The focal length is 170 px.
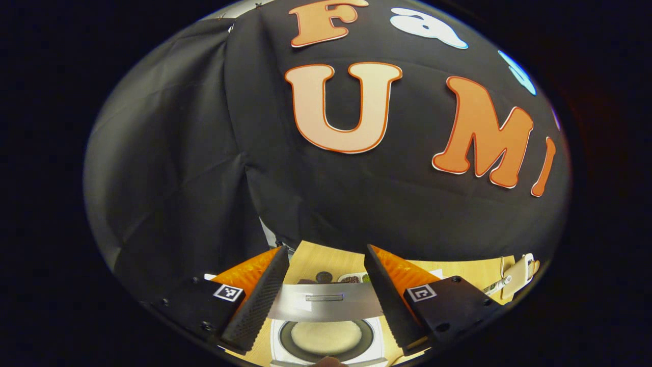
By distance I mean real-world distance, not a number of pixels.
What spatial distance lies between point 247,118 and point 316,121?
0.314 metres

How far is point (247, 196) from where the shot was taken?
0.738 metres

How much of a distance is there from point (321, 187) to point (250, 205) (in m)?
0.415

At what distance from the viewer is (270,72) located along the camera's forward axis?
44.2 centimetres

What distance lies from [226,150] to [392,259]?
0.691 m

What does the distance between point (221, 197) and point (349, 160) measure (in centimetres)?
53.7

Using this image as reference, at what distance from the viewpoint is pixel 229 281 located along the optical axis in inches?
2.99

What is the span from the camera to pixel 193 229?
44.8 cm

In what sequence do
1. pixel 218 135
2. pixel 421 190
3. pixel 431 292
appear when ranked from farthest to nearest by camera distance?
pixel 218 135, pixel 421 190, pixel 431 292

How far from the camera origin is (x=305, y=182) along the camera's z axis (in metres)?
0.648

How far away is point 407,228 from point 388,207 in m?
0.127

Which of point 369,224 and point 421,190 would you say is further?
point 369,224

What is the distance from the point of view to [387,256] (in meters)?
0.122

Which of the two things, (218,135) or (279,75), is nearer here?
(279,75)

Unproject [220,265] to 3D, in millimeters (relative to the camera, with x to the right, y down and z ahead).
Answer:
(-511, 436, 584)

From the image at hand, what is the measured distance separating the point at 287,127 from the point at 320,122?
158 millimetres

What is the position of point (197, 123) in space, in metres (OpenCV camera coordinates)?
(-0.455, -0.256, 0.404)

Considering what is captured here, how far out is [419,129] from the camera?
13.24 inches

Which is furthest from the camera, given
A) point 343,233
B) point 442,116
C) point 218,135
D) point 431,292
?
point 343,233

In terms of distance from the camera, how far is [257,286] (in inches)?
3.06

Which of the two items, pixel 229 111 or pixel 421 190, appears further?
pixel 229 111

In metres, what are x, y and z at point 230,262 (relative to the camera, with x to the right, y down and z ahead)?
(-0.487, 0.445, 0.649)

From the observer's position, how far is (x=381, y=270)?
0.100 metres
